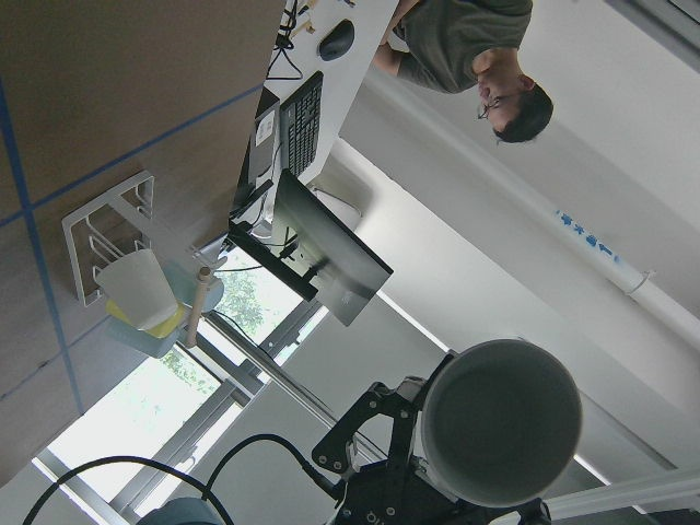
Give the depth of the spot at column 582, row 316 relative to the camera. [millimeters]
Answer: 2372 mm.
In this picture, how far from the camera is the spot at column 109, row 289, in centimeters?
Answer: 61.8 cm.
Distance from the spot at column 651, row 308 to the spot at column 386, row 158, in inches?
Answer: 57.7 in.
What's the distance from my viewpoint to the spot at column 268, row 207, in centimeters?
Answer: 160.5 cm.
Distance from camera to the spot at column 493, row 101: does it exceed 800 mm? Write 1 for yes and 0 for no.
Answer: 1
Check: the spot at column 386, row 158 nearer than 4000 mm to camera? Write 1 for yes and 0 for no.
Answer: 1
